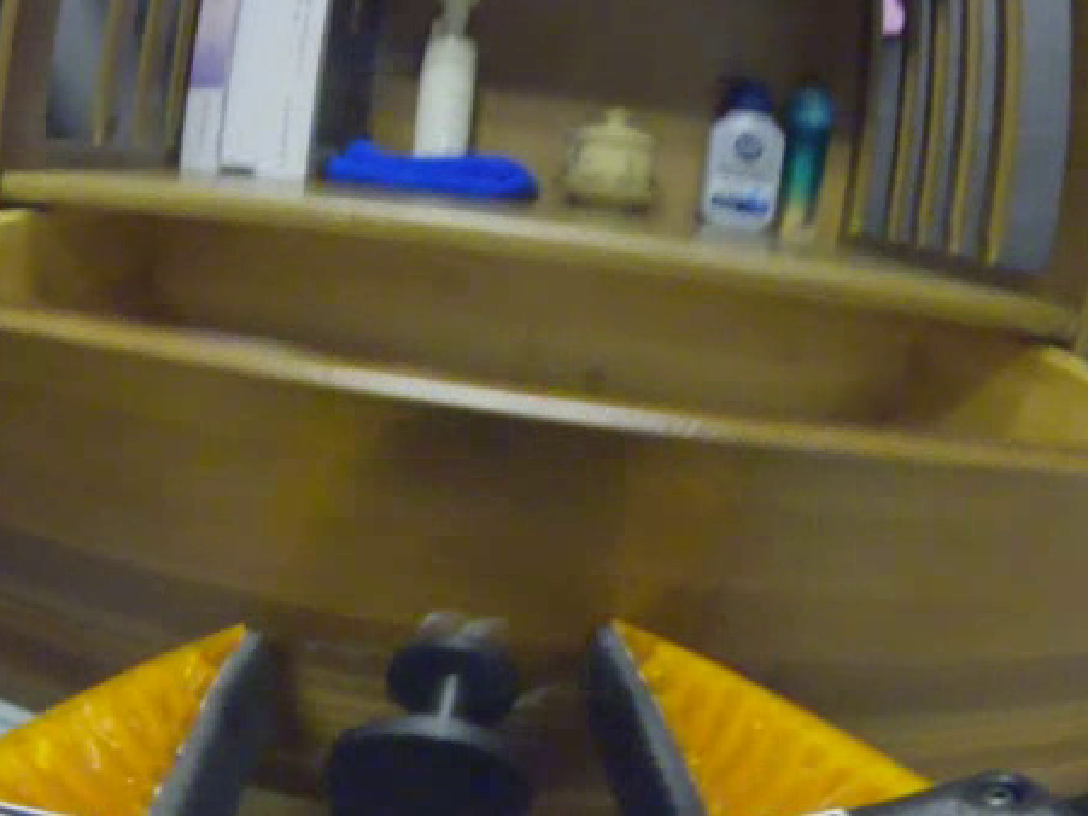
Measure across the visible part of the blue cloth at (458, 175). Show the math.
Real size ≈ 14.4 cm
Endpoints: (329, 161), (535, 184)
Size in the image = √((535 − 329)² + (184 − 161)²) = 207 px
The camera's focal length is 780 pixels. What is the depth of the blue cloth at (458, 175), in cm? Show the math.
Distance from the camera = focal length × real size / size in the image = 780 × 14.4 / 207 = 54.3 cm
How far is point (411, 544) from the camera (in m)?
0.138
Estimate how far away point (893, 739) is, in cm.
13.8
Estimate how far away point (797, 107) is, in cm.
57.5
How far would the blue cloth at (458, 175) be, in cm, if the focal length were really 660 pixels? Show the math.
Distance from the camera = focal length × real size / size in the image = 660 × 14.4 / 207 = 45.9 cm
